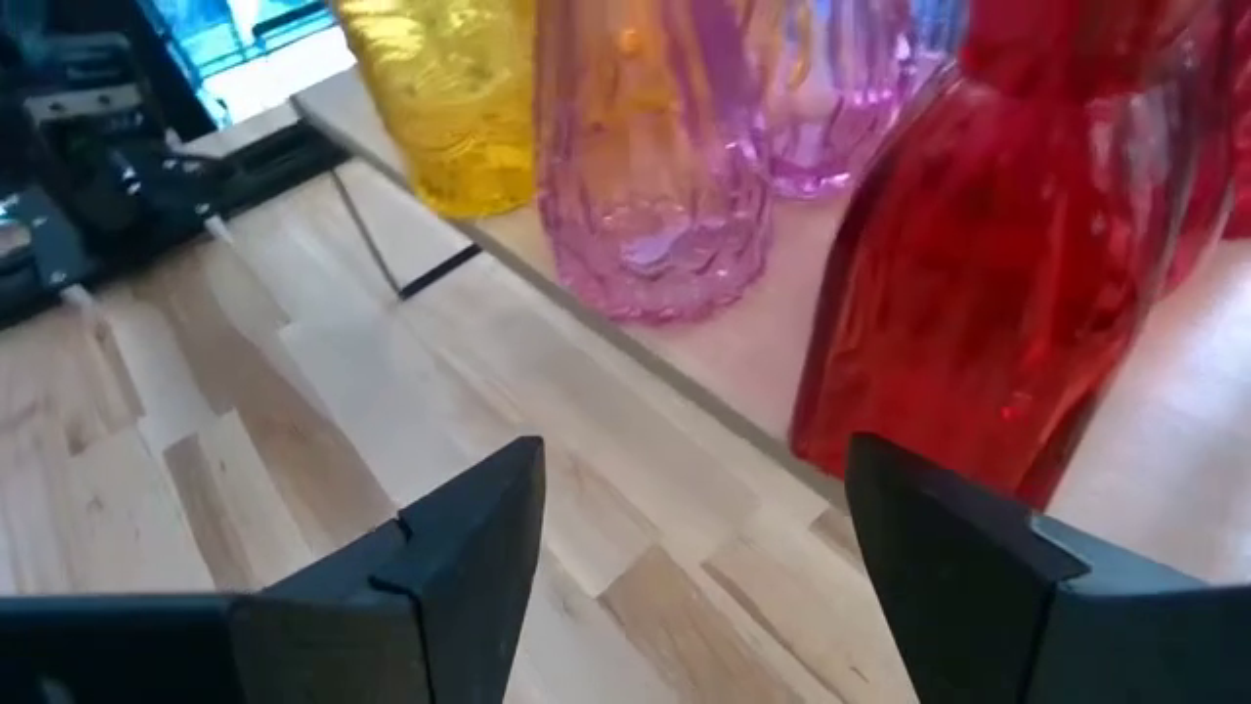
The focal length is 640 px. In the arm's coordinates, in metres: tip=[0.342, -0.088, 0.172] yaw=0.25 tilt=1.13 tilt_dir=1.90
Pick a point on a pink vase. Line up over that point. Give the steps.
Pink vase: pixel (653, 188)
Spot straight below the gripper: below the picture
Error right in the picture ≈ -0.006 m
Error up in the picture ≈ 0.077 m
Picture right, in the arm's axes = (cos(yaw), sin(yaw)) = (cos(0.25), sin(0.25)) = (0.969, 0.247)
Picture up, in the arm's axes = (-sin(yaw), cos(yaw)) = (-0.247, 0.969)
Move = error right · picture right + error up · picture up = -0.006 · (0.969, 0.247) + 0.077 · (-0.247, 0.969) = (-0.025, 0.073) m
Goal = tip + move = (0.342, -0.088) + (-0.025, 0.073) = (0.317, -0.015) m
Distance to move = √((-0.025)² + 0.073²) = 0.077 m
Lined up before moving (within 0.02 m)? 0.077 ≥ 0.02, so no
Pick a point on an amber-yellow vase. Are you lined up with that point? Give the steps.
Amber-yellow vase: pixel (444, 49)
Spot straight below the gripper: below the picture
Error right in the picture ≈ -0.071 m
Error up in the picture ≈ 0.148 m
Picture right, in the arm's axes = (cos(yaw), sin(yaw)) = (cos(0.25), sin(0.25)) = (0.969, 0.247)
Picture up, in the arm's axes = (-sin(yaw), cos(yaw)) = (-0.247, 0.969)
Move = error right · picture right + error up · picture up = -0.071 · (0.969, 0.247) + 0.148 · (-0.247, 0.969) = (-0.105, 0.126) m
Goal = tip + move = (0.342, -0.088) + (-0.105, 0.126) = (0.237, 0.038) m
Distance to move = √((-0.105)² + 0.126²) = 0.164 m
Lined up (within 0.02 m)? 0.164 ≥ 0.02, so no
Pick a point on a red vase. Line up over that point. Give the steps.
Red vase: pixel (1009, 231)
Spot straight below the gripper: below the picture
Error right in the picture ≈ 0.047 m
Error up in the picture ≈ 0.012 m
Picture right, in the arm's axes = (cos(yaw), sin(yaw)) = (cos(0.25), sin(0.25)) = (0.969, 0.247)
Picture up, in the arm's axes = (-sin(yaw), cos(yaw)) = (-0.247, 0.969)
Move = error right · picture right + error up · picture up = 0.047 · (0.969, 0.247) + 0.012 · (-0.247, 0.969) = (0.043, 0.023) m
Goal = tip + move = (0.342, -0.088) + (0.043, 0.023) = (0.385, -0.065) m
Distance to move = √(0.043² + 0.023²) = 0.049 m
Lined up before moving (within 0.02 m)? 0.049 ≥ 0.02, so no
